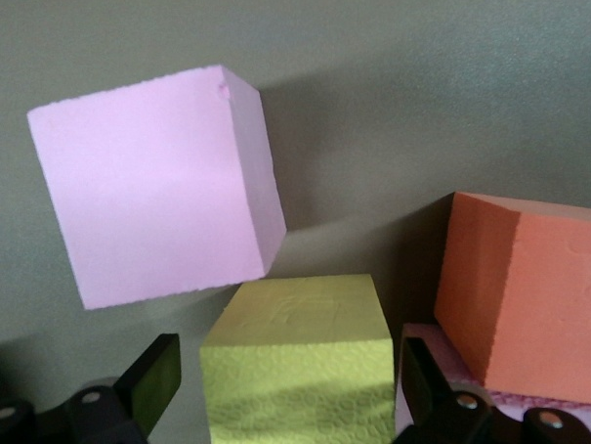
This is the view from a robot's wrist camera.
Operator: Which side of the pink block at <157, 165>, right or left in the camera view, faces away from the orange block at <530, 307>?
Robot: left
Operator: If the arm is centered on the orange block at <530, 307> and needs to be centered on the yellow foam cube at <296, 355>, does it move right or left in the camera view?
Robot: left
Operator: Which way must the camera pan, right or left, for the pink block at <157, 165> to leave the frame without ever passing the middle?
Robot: right
